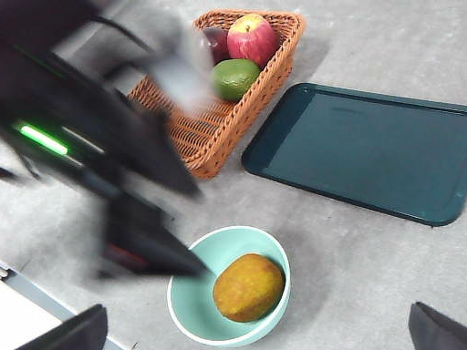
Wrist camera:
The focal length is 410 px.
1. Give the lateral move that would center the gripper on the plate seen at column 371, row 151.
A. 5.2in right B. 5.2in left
A.
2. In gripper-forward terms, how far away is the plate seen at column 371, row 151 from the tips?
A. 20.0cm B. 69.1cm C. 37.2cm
C.
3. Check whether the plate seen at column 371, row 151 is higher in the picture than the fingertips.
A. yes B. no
A.
